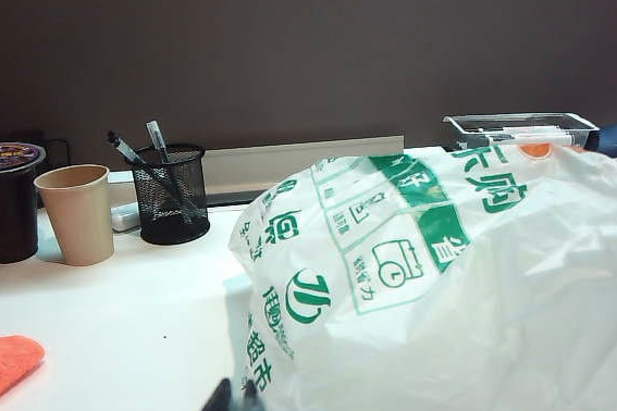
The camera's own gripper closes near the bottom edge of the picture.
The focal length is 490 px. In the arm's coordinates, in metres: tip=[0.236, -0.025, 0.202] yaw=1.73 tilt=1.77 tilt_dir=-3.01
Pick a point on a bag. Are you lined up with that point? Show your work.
Bag: pixel (439, 298)
Spot straight below the gripper: below the image
Offset right in the image: about 0.069 m
Offset up in the image: about 0.100 m
Image right, in the arm's axes = (cos(yaw), sin(yaw)) = (cos(1.73), sin(1.73)) = (-0.159, 0.987)
Image up, in the arm's axes = (-sin(yaw), cos(yaw)) = (-0.987, -0.159)
Move = offset right * image right + offset up * image up = 0.069 * (-0.159, 0.987) + 0.100 * (-0.987, -0.159) = (-0.110, 0.052) m
Target = tip + move = (0.236, -0.025) + (-0.110, 0.052) = (0.126, 0.027) m
Distance to move = sqrt((-0.110)^2 + 0.052^2) = 0.122 m
Lined up (within 0.02 m)? 0.122 >= 0.02, so no
